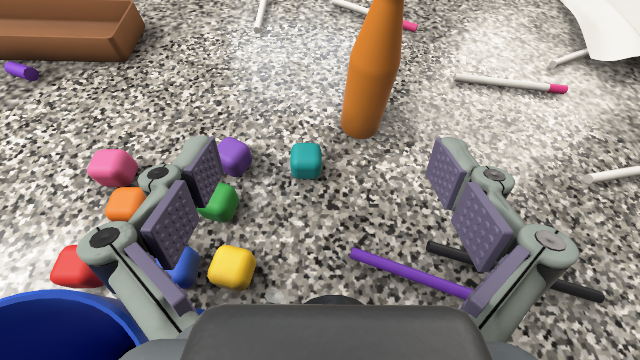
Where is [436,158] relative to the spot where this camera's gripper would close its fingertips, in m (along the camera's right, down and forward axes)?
(0.053, 0.002, -0.009)

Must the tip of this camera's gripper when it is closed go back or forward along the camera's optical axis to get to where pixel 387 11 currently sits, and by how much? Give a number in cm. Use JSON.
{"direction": "forward", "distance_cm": 5.4}

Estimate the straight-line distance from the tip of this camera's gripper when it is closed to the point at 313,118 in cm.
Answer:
18.7

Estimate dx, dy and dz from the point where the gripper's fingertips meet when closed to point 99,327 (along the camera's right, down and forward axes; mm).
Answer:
(-125, 95, 12)

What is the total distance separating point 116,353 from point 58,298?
0.125m

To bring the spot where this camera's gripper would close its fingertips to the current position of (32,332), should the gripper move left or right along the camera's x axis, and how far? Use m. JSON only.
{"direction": "left", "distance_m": 0.128}

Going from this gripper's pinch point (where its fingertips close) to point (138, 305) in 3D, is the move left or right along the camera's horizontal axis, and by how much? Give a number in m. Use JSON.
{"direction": "left", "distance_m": 0.051}

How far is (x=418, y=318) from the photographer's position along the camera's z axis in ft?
0.095

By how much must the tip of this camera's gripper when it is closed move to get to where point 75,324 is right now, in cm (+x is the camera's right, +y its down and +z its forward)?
(-12.3, 8.4, -0.4)

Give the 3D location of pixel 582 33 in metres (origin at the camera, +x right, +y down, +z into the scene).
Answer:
(0.408, -0.228, 0.425)

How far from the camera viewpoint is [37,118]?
302mm

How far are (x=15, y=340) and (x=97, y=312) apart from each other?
0.089 feet

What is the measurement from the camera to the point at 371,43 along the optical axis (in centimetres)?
21.2

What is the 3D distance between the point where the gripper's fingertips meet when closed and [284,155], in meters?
0.156

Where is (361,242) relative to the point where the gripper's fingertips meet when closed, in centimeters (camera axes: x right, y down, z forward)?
(3.5, 6.9, 10.6)

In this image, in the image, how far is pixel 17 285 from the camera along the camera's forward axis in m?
0.217

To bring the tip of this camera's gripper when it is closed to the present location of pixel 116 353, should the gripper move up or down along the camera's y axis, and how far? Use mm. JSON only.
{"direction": "down", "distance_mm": 131}

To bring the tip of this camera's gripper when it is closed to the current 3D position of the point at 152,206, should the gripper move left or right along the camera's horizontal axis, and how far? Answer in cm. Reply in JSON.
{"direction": "left", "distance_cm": 6.0}

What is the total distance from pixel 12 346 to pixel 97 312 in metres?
0.029

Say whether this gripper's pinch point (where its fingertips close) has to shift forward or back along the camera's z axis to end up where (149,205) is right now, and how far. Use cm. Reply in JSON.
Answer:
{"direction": "back", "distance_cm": 4.5}
